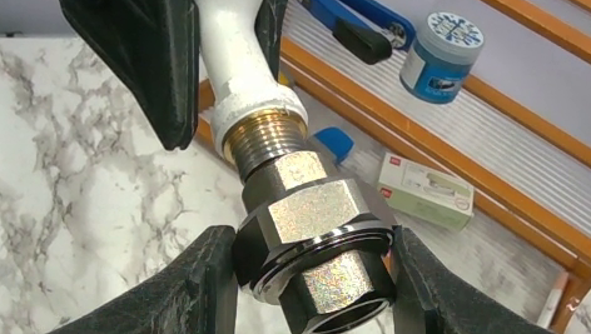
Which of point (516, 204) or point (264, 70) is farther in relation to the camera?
point (516, 204)

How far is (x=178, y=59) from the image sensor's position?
0.543 ft

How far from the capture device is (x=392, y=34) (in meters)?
0.572

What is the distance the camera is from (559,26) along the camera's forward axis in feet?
1.355

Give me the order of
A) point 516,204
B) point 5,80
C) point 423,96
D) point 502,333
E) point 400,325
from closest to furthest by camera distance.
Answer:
point 502,333 → point 400,325 → point 516,204 → point 423,96 → point 5,80

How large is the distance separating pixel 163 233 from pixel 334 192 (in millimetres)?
461

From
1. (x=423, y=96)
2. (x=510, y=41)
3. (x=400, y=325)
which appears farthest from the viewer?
(x=510, y=41)

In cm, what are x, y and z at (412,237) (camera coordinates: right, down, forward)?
(2.9, 1.7, 13.0)

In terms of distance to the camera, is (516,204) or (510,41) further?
(510,41)

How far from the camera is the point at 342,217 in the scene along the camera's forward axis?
0.401ft

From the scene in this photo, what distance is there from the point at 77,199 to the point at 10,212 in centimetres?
6.0

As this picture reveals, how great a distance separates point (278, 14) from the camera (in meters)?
0.185

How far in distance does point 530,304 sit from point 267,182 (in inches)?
21.47

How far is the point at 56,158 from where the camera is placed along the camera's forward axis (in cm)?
59.5

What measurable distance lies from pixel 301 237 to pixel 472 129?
458 millimetres

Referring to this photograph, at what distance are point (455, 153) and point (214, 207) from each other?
0.854 ft

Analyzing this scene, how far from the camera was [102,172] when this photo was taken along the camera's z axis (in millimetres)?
594

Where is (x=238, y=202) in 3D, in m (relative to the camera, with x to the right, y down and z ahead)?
(-0.062, 0.039, 0.605)

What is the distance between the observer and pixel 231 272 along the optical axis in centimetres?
13.1

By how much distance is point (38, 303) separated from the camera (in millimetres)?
488

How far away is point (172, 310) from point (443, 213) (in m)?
0.543

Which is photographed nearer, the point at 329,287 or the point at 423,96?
the point at 329,287

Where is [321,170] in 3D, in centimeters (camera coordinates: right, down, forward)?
(0.7, 0.1, 13.4)
